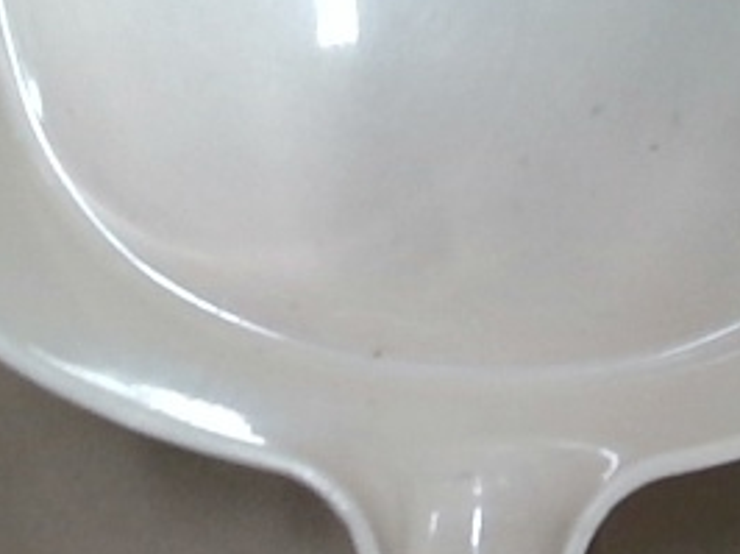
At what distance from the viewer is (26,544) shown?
8.62 inches

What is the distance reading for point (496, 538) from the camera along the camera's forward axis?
16.0 cm

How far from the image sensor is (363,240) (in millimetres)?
213

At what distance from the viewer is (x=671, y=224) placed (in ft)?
0.676

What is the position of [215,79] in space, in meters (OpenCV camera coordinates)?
(-0.030, -0.039, 0.218)

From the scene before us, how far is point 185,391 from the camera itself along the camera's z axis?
0.582 ft

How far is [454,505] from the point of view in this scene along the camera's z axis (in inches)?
6.39

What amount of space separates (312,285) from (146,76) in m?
0.053

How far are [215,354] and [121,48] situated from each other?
6.5 centimetres

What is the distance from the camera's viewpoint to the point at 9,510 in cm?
22.0

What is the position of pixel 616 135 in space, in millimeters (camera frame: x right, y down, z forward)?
(48, -28, 209)

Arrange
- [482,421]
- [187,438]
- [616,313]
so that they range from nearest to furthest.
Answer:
[187,438]
[482,421]
[616,313]

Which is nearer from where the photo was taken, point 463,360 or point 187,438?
point 187,438

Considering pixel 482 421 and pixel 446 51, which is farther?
pixel 446 51

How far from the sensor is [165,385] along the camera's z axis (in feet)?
0.578

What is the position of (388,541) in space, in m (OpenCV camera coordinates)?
(0.003, 0.040, 0.161)

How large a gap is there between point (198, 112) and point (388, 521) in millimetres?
96

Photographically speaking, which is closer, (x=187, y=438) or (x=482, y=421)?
(x=187, y=438)

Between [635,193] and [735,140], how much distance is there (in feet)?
0.073

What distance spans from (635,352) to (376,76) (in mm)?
74

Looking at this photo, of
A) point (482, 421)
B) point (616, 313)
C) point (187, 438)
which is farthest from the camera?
point (616, 313)

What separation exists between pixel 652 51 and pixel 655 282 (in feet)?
0.150

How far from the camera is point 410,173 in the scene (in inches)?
8.39
